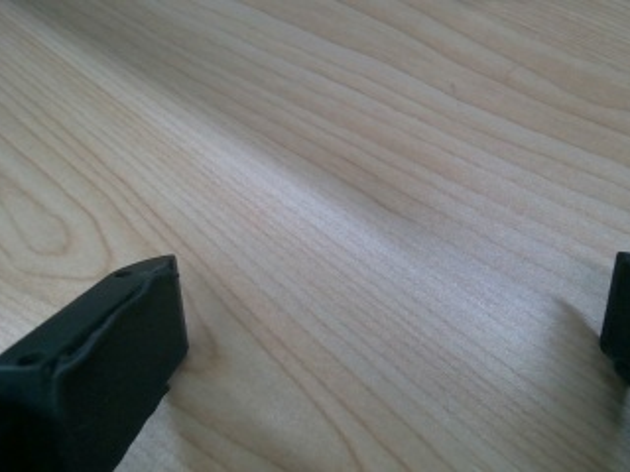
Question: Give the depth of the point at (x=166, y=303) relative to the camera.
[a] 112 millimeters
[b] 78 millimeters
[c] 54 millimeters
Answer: b

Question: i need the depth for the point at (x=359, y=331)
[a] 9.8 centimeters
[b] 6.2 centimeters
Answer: a

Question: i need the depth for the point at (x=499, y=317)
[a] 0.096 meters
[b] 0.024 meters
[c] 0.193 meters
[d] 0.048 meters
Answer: a

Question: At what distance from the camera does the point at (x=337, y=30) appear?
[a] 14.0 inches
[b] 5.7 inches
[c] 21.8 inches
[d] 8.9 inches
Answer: b

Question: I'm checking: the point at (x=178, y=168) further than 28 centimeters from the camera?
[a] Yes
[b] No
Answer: b

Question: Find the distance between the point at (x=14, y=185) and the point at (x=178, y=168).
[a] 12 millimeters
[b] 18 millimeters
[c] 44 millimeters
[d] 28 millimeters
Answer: c

